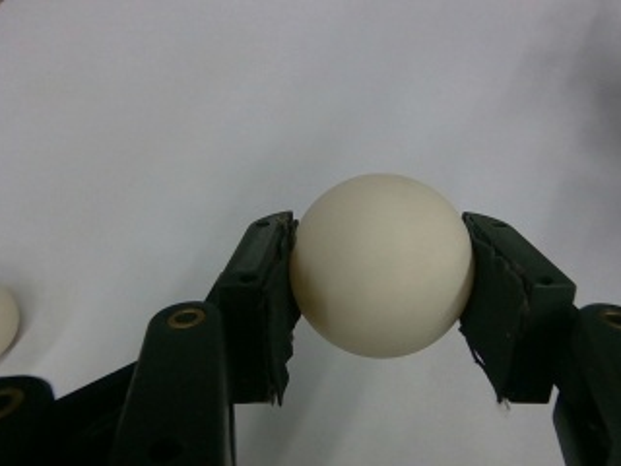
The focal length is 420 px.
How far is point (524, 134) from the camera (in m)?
0.23
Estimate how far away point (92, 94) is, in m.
0.24
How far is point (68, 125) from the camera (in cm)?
23.1
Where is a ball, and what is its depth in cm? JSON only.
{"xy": [381, 263], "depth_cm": 7.0}
